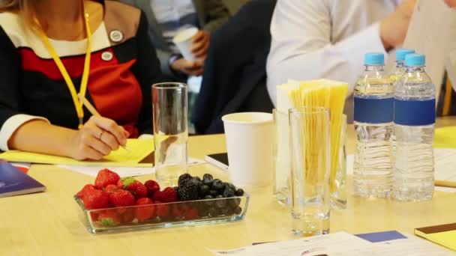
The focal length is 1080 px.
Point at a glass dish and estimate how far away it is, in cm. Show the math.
Position in the image: (164, 215)
Opposite edges: (83, 221), (247, 207)
Span in pixels = sqrt((247 - 83)^2 + (221 - 207)^2) = 165 px
Physical span: about 19.0 cm
Distance from the camera = focal length * physical span / span in pixels = 1080 * 19.0 / 165 = 124.4 cm
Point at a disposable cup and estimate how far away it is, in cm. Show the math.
Position in the image: (250, 148)
Opposite edges: (247, 112), (253, 186)
Span in pixels = sqrt((253 - 247)^2 + (186 - 112)^2) = 74 px
Physical span: about 9.7 cm
Distance from the camera = focal length * physical span / span in pixels = 1080 * 9.7 / 74 = 141.6 cm
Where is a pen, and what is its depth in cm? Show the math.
Position in the image: (94, 111)
Opposite edges: (79, 94), (129, 151)
Span in pixels = sqrt((129 - 79)^2 + (151 - 94)^2) = 76 px
Physical span: about 11.6 cm
Distance from the camera = focal length * physical span / span in pixels = 1080 * 11.6 / 76 = 164.8 cm
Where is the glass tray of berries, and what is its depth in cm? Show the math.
Position in the image: (158, 203)
Opposite edges: (79, 205), (248, 200)
Span in pixels = sqrt((248 - 79)^2 + (205 - 200)^2) = 169 px
Physical span: about 19.8 cm
Distance from the camera = focal length * physical span / span in pixels = 1080 * 19.8 / 169 = 126.5 cm
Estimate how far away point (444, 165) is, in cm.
147.7
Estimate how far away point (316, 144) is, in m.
1.201
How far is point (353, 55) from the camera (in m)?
1.827
